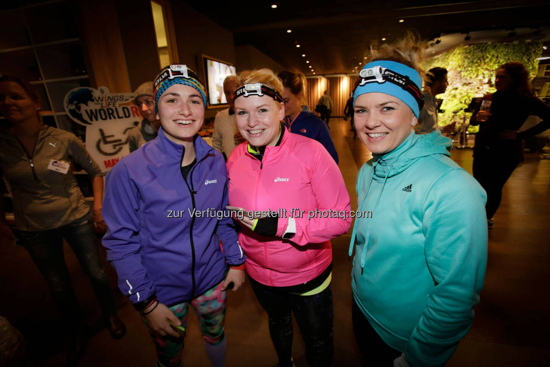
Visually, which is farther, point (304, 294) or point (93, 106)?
point (93, 106)

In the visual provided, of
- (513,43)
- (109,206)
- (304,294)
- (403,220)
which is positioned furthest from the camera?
(513,43)

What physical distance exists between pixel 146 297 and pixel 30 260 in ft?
11.7

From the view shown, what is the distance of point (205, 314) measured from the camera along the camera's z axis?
137cm

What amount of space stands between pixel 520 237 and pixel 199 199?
165 inches

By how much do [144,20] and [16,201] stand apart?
334 cm

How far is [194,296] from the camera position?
4.29ft

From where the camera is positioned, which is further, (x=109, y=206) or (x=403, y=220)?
(x=109, y=206)

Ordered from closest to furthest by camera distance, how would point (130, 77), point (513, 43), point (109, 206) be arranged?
point (109, 206) < point (130, 77) < point (513, 43)

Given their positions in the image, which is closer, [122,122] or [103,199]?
[103,199]

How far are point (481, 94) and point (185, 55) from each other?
1031 cm

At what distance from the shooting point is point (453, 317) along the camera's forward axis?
0.77 m

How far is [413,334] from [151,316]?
116 cm

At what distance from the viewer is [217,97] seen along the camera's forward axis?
253 inches

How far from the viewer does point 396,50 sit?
104 centimetres

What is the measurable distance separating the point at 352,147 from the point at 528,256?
6.43m

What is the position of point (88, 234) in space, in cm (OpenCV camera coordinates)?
(-155, 42, 192)

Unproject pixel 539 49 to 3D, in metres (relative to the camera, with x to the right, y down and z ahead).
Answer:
(9.67, -4.91, 8.48)

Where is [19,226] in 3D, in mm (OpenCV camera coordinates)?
(-1913, 322, 1735)

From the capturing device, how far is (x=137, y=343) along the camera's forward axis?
6.44 feet

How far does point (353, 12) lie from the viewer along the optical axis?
662cm

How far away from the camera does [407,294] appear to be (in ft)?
3.06

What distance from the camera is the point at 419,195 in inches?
33.0
